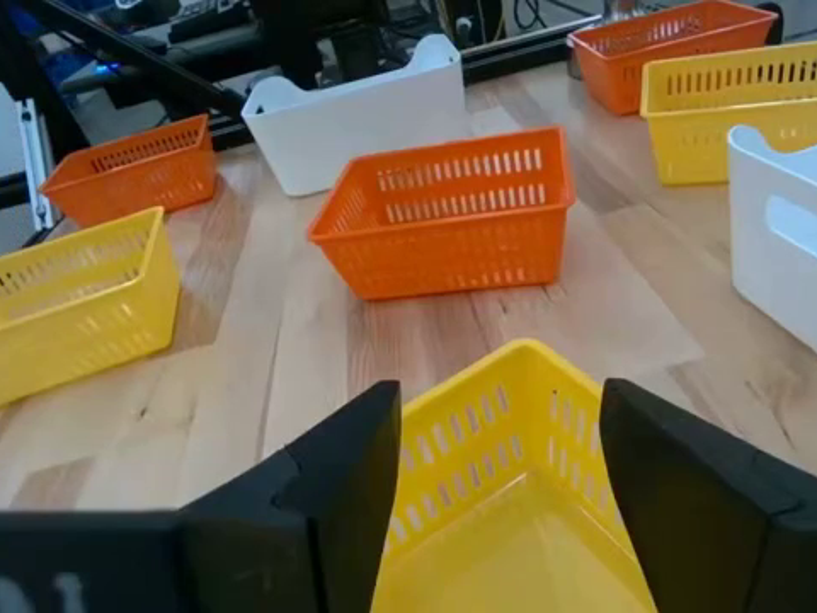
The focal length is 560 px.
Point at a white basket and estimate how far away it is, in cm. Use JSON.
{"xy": [394, 111], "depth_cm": 47.8}
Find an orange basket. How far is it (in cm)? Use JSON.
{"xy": [438, 222], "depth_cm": 30.4}
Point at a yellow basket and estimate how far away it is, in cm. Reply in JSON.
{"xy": [53, 312], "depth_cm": 31.5}
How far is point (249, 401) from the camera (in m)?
0.31
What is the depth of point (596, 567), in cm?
19.6
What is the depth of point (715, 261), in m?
0.32
